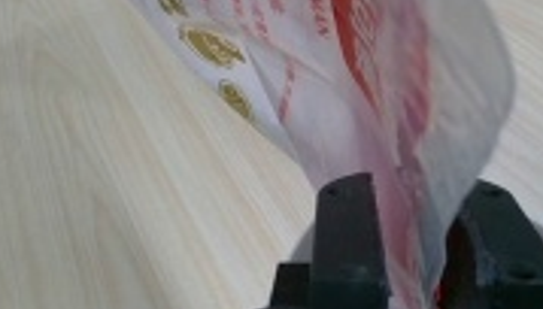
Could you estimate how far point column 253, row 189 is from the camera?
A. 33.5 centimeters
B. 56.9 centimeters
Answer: A. 33.5 centimeters
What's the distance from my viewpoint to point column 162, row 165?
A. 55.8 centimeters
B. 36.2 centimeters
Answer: B. 36.2 centimeters
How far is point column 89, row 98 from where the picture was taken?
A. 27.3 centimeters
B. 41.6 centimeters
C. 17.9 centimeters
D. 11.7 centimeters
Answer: B. 41.6 centimeters
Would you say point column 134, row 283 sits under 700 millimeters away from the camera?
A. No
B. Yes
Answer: B. Yes
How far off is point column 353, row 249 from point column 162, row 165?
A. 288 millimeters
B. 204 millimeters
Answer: A. 288 millimeters
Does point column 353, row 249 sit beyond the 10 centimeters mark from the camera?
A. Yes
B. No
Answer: B. No
